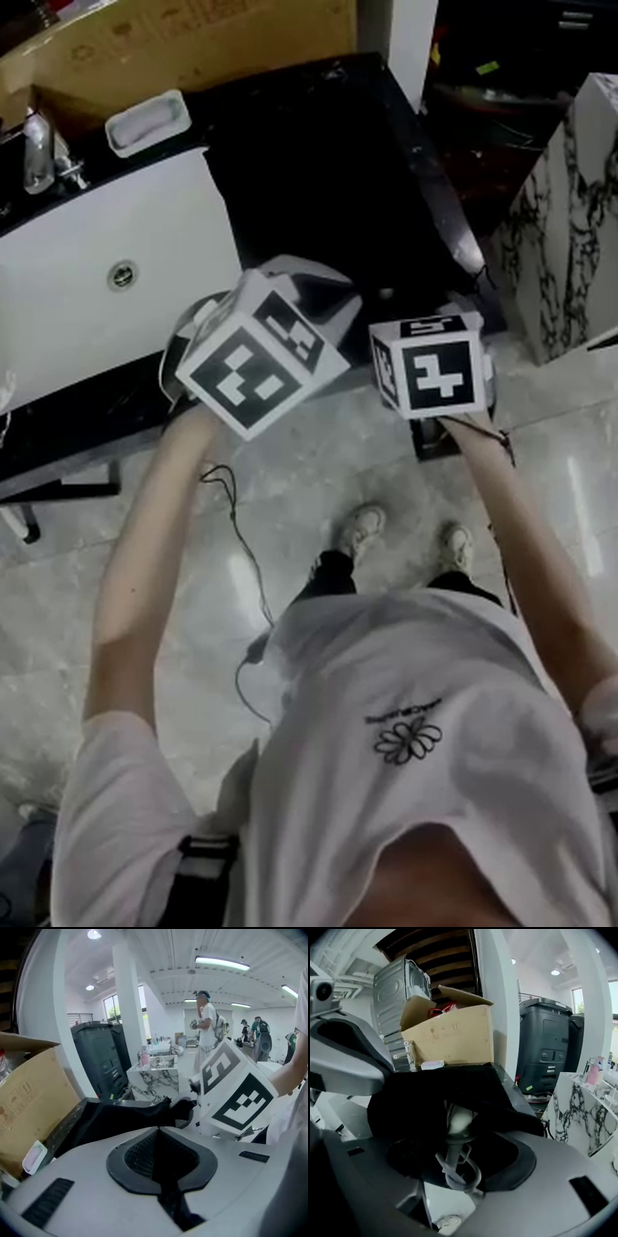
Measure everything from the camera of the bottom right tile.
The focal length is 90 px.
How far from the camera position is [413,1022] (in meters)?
0.536

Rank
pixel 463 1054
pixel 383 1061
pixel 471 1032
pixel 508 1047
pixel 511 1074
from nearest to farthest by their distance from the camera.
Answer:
pixel 383 1061
pixel 471 1032
pixel 463 1054
pixel 508 1047
pixel 511 1074

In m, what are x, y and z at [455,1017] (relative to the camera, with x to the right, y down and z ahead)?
(-0.036, -0.304, 0.362)

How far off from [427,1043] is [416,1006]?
306 mm

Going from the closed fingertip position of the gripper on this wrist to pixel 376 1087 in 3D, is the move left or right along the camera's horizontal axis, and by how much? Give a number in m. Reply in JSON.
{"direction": "left", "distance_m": 0.049}

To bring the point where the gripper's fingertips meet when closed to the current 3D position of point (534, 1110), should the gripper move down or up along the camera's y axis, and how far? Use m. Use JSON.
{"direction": "down", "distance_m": 0.232}

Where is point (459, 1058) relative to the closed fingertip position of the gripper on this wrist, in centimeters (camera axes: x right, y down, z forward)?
(-1.4, -18.7, 38.8)

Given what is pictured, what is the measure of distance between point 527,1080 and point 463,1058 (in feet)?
2.328

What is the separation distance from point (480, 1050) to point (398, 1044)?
2.757 feet

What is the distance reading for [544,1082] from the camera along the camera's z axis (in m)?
0.748

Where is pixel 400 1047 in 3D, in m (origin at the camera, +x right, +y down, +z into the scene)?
(-0.639, -0.361, 0.765)

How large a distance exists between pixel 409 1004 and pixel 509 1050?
73.4cm

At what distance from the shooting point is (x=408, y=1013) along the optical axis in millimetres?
420

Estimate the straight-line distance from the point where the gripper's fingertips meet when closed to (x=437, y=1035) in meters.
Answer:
0.457

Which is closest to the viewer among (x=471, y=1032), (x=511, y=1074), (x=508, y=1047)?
(x=471, y=1032)

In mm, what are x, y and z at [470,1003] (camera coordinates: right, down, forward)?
(44, -462, 424)

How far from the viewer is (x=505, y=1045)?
2.073 ft

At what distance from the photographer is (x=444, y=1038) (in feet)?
1.422

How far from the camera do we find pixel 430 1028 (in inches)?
16.07

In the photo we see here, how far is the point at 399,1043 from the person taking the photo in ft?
2.458

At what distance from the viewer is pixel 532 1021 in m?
0.583

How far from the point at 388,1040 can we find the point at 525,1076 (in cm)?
146.1

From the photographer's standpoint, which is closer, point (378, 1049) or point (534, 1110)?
point (378, 1049)

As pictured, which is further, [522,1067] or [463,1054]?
[522,1067]

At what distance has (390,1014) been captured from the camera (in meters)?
0.599

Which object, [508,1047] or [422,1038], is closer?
[422,1038]

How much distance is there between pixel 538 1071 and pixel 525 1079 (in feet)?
0.482
